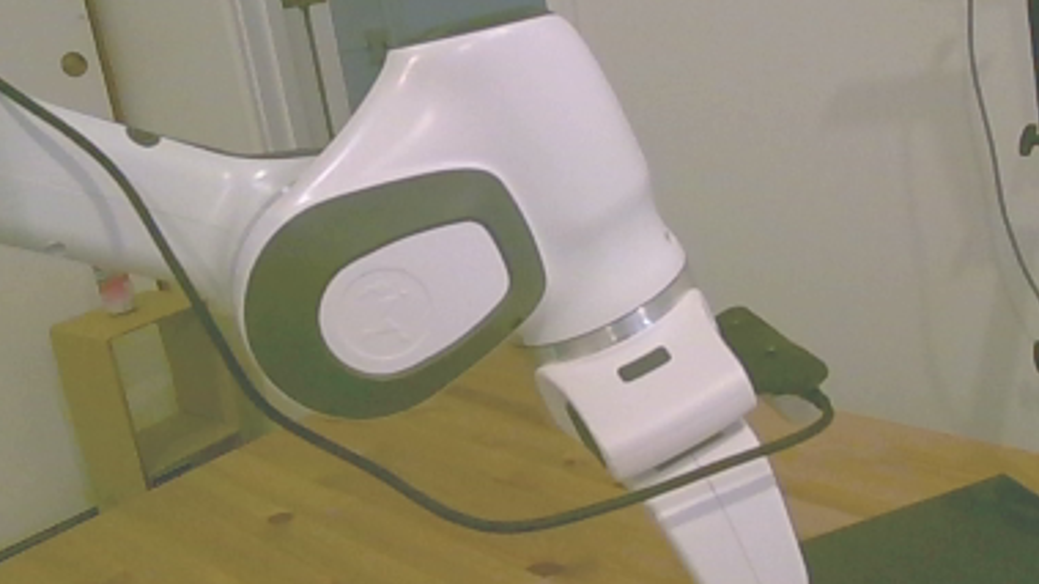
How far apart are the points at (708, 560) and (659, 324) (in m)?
0.094
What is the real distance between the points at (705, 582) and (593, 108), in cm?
18.6
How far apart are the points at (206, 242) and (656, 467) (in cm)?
22.6
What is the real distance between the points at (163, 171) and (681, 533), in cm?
26.7
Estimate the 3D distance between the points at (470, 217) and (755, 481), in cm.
14.5
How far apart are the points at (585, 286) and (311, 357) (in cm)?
10.9
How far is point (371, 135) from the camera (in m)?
0.403
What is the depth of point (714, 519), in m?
0.400
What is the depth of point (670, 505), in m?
0.400
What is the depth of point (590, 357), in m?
0.435
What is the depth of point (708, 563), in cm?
40.0
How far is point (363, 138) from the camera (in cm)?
40.4
